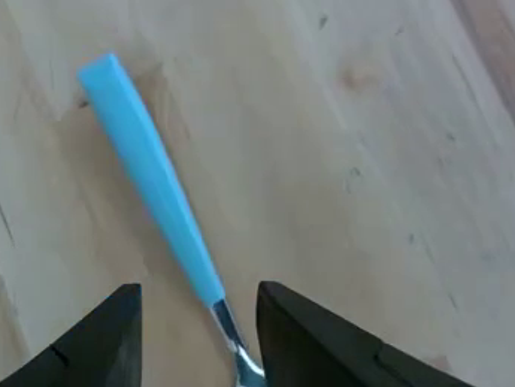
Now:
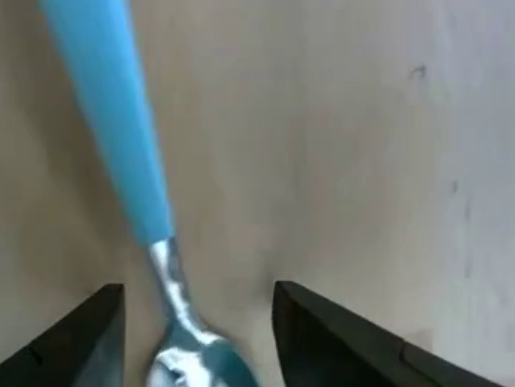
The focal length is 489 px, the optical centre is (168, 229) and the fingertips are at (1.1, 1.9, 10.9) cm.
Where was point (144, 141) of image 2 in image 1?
[186, 223]
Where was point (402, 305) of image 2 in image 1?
[415, 337]
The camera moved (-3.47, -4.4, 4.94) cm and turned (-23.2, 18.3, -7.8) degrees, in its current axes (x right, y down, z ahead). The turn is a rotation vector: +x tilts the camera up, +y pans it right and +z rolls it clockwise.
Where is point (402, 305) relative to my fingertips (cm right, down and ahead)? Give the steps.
In image 1: (415, 337)
Lens distortion: small
Corrected for the turn = (415, 337) rotated by (23.2, -18.3, 7.8) degrees = (236, 154)
Shift in x = 236 - 402 = -166 px
Pixels from centre = 236 - 168 = 68 px
Depth = (focal length · move right - pixels from centre · move ahead) / shift = (489 · (-3.47) - 68 · 4.94) / (-166) = (-1696.83 - 335.92) / (-166) = -2032.75 / (-166) = 12.2 cm
Right of the camera = (x - centre x) · depth / focal length = (402 - 168) · 12.2 / 489 = 5.8 cm
Down from the camera = (y - centre y) · depth / focal length = (305 - 229) · 12.2 / 489 = 1.9 cm
From the fingertips = (right, down, depth) - fingertips = (5.8, 1.9, 12.2) - (1.1, 1.9, 10.9) = (4.7, 0.0, 1.3) cm
If I closed now, would that point be between the fingertips? maybe
